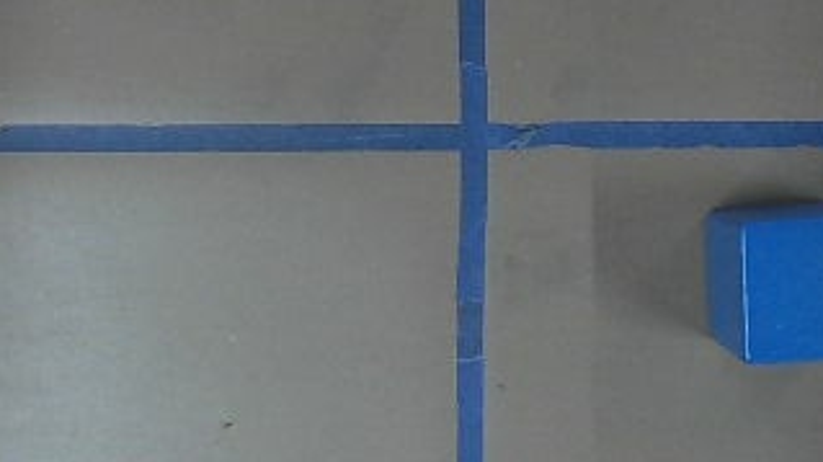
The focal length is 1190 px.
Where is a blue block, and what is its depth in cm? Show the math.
Position in the image: (798, 272)
Edge pixels: (798, 205), (798, 360)
Apparent size = 360 - 205 = 155 px
Actual size ≈ 5.3 cm
Depth = focal length × actual size / apparent size = 1190 × 5.3 / 155 = 40.7 cm
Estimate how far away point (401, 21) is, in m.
0.438
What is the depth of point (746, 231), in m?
0.402
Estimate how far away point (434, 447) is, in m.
0.462
